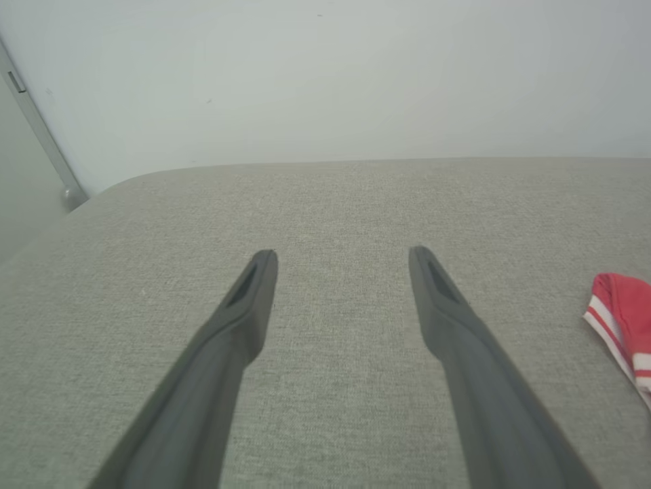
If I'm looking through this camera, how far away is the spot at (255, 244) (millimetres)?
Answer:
Its depth is about 287 millimetres.
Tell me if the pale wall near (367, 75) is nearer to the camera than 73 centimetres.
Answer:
yes
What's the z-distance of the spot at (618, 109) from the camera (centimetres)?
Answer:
It's 48.8 centimetres away.
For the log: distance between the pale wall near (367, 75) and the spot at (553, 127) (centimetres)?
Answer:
Estimated: 33.5 centimetres.
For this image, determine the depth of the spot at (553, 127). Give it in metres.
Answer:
Roughly 0.524 metres.
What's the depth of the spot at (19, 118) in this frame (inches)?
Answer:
It's about 25.1 inches away.
